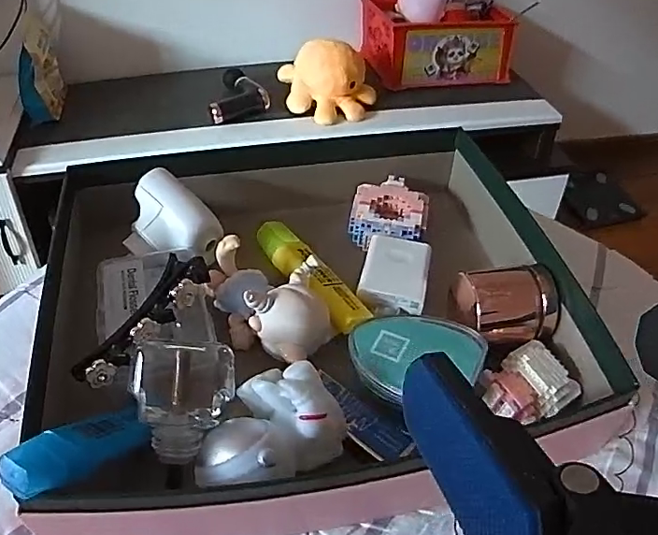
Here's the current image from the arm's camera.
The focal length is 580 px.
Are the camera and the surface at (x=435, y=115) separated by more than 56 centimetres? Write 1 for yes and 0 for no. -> 1
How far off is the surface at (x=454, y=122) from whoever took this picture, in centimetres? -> 116.3 centimetres.
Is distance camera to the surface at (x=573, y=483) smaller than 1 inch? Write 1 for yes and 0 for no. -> 0
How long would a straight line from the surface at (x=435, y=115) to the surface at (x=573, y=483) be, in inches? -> 45.6 inches.
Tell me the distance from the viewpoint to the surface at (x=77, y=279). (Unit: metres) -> 0.314 metres.
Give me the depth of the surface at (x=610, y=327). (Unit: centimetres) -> 34.5 centimetres.
